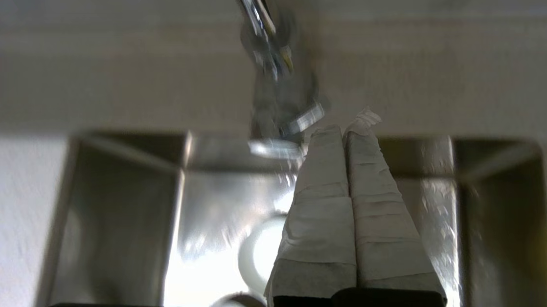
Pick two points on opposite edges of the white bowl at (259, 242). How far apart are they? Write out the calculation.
Actual span ≈ 11.0 cm
Opposite edges: (248, 287), (266, 218)
Span in the image = √((266 - 248)² + (287 - 218)²) = 71 px
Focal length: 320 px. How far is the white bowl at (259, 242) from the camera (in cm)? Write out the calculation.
Distance from the camera = focal length · actual span / span in the image = 320 · 11.0 / 71 = 49.6 cm
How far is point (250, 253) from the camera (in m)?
0.50
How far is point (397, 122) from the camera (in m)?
0.32
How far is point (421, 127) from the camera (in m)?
0.32
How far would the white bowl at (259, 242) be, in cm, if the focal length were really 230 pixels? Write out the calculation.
Distance from the camera = focal length · actual span / span in the image = 230 · 11.0 / 71 = 35.6 cm
